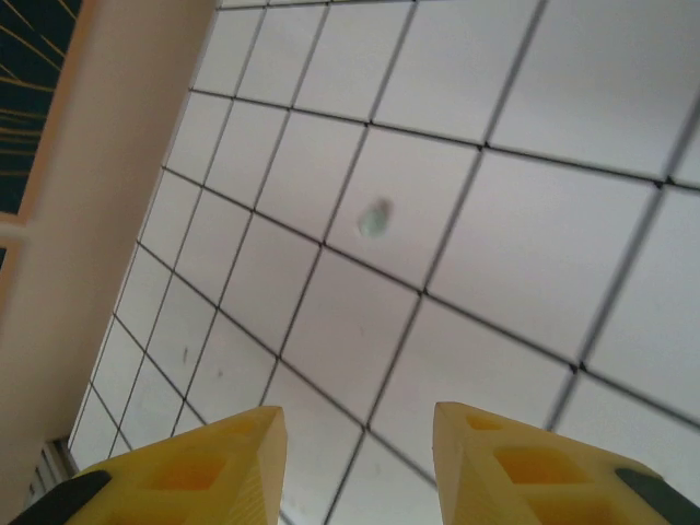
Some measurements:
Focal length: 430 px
<question>Compute the depth of the tiny mint bead-like loose earbud at x=373, y=218 in camera coordinates.</question>
<answer>32cm.</answer>
<question>depth from camera for point x=606, y=272</question>
<answer>22cm.</answer>
<question>is point x=289, y=323 behind point x=479, y=188 depth-wise</question>
<answer>Yes.</answer>
<question>What's the z-distance of point x=331, y=111 from the camera?</question>
<answer>36cm.</answer>
<question>Camera-to-point x=187, y=117 range?</question>
<answer>52cm.</answer>
